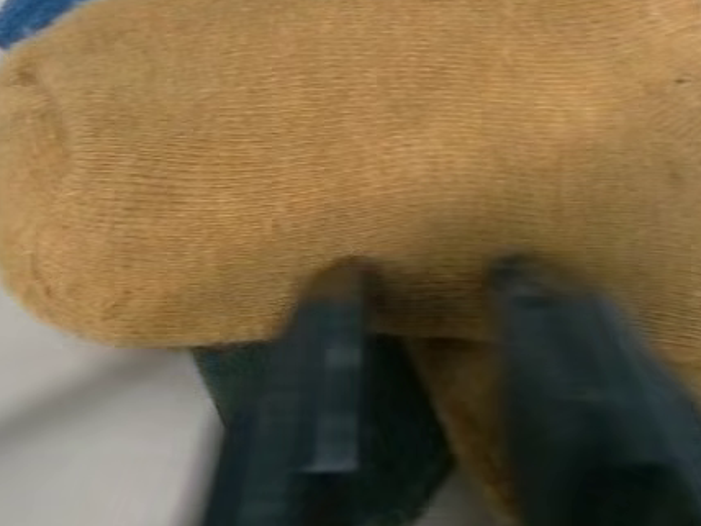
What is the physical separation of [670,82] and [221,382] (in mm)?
91

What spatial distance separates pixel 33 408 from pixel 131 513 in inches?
1.04

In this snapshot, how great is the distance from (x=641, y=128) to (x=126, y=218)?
8.1 cm

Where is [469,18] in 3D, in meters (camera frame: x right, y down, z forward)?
(0.020, -0.041, 0.106)

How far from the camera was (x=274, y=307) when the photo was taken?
9.7 cm

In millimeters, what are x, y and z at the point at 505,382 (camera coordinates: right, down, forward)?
(19, 15, 80)

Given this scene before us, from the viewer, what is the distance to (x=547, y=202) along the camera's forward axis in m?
0.10

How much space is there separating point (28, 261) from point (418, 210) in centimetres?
5.8

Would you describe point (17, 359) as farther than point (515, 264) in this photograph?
Yes

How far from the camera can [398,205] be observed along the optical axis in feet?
0.32

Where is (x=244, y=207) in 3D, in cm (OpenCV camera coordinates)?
(-1.6, -0.8, 9.7)

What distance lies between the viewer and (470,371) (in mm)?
93

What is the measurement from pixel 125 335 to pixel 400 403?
0.04 m

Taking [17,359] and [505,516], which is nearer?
[505,516]

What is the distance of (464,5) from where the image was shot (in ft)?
0.35

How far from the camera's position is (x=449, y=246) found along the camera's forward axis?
0.10 m

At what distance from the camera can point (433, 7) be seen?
4.20 inches

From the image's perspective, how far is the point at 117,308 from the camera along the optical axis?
0.314 ft

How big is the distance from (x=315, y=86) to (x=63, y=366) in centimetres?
6.7

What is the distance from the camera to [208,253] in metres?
0.10

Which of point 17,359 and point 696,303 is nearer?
point 696,303
